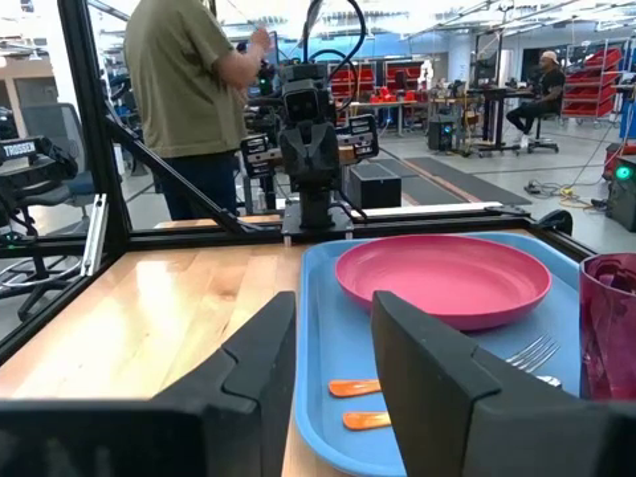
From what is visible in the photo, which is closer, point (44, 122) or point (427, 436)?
point (427, 436)

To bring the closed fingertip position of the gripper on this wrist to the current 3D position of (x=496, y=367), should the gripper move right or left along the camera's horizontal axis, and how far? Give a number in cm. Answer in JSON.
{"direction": "right", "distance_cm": 2.2}

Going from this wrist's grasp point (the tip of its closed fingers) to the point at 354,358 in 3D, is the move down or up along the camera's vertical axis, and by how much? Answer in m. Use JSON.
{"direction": "down", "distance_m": 0.094}

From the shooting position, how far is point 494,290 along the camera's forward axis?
516mm

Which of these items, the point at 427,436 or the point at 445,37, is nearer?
the point at 427,436

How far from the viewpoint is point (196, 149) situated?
1230mm

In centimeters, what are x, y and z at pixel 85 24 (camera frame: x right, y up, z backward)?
(-34.8, 32.0, -62.2)

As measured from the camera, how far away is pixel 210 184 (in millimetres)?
1264

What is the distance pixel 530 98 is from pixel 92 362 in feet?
17.684

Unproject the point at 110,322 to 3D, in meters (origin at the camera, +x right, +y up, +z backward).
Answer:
(-0.240, -0.097, -0.484)

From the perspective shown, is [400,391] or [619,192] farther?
[619,192]

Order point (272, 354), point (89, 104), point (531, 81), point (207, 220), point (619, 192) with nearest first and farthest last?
point (272, 354), point (89, 104), point (207, 220), point (619, 192), point (531, 81)

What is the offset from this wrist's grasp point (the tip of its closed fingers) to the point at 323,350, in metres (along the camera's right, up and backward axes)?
(-0.001, -0.090, -0.308)

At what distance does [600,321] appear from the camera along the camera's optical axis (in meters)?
0.300

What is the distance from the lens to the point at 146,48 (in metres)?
1.167

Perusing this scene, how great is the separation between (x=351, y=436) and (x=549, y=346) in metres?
0.218

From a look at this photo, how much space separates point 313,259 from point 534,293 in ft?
0.903

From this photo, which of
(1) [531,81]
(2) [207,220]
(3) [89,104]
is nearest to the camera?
(3) [89,104]

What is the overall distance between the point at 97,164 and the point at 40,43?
481.1cm

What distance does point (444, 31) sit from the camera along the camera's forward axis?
499.6 centimetres

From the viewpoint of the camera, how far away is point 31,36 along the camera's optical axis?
4.237 m

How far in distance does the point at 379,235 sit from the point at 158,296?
1.232 feet

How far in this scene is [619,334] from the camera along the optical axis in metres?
0.292

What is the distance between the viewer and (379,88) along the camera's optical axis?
5.060 metres

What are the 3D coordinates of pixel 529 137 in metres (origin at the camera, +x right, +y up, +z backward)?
(2.549, 1.225, -5.258)

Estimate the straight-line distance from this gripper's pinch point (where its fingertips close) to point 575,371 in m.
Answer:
0.351

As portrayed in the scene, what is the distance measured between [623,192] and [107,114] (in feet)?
11.349
